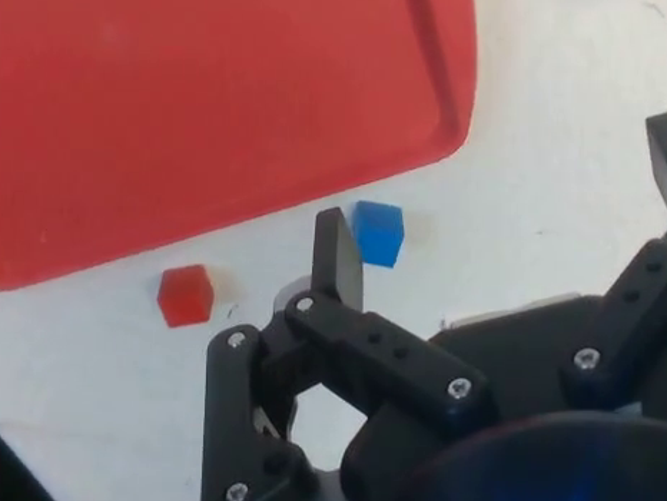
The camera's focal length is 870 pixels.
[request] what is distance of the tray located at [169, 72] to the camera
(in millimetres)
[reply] about 517 mm
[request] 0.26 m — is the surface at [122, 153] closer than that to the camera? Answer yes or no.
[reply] no
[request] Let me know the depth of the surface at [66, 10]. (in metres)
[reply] about 0.50 m
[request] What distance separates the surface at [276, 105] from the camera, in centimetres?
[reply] about 53 cm
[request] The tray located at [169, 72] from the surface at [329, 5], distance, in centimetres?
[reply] about 10 cm
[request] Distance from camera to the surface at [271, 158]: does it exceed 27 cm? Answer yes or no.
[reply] yes
